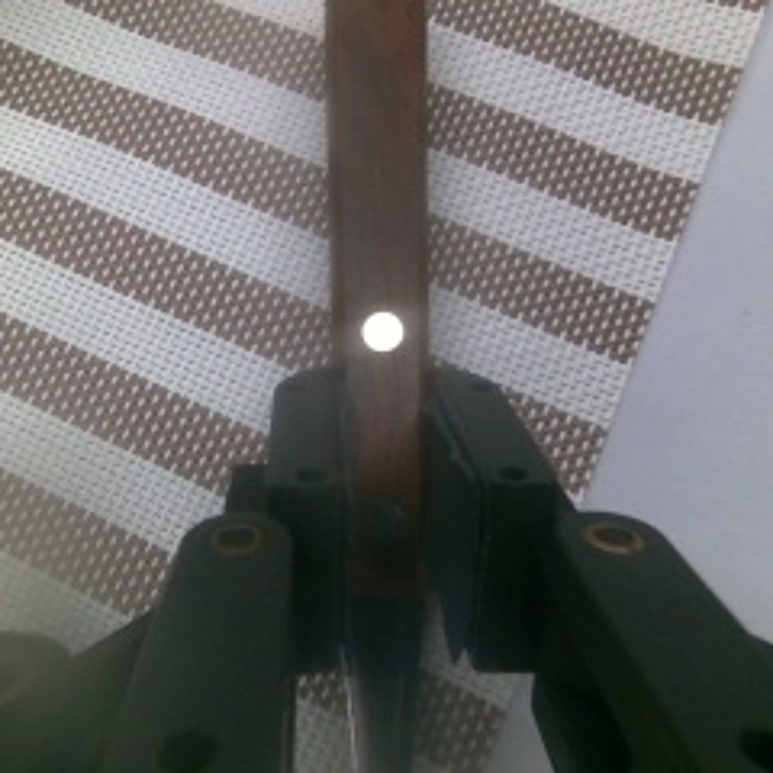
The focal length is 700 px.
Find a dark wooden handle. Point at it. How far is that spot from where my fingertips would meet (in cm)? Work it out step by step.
Where the fingertips would meet: at (373, 426), depth ≈ 11.2 cm
Dark wooden handle: at (378, 40), depth ≈ 8.3 cm
Forward = object depth - fingertip depth = 8.3 - 11.2 = -2.9 cm
Right of the fingertips ≈ -0.2 cm
Down from the fingertips ≈ -4.8 cm
Distance = sqrt(forward^2 + right^2 + down^2) = sqrt((-2.9)^2 + (-0.2)^2 + (-4.8)^2) = 5.6 cm
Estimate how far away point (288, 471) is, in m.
0.071
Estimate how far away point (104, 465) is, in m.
0.112
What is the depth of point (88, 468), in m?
0.112
